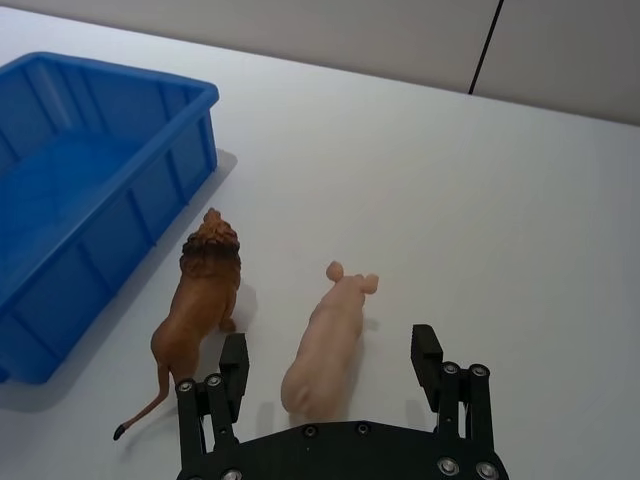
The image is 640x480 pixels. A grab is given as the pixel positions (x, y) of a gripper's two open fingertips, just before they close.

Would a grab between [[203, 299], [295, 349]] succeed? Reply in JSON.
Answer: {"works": false, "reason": "finger_hits_object"}

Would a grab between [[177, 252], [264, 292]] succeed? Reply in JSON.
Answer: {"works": true}

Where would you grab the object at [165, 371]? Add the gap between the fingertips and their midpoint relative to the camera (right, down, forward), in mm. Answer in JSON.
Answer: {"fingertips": [[155, 320], [230, 346]], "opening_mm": 46, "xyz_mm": [-68, 50, 212]}

